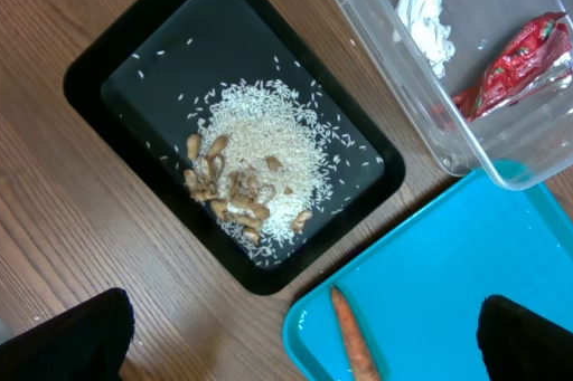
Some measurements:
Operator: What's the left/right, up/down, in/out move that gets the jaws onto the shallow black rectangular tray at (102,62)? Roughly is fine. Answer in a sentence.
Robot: Relative to the jaws and in their own frame, the shallow black rectangular tray is 0.19 m to the left, 0.02 m up and 0.27 m forward.
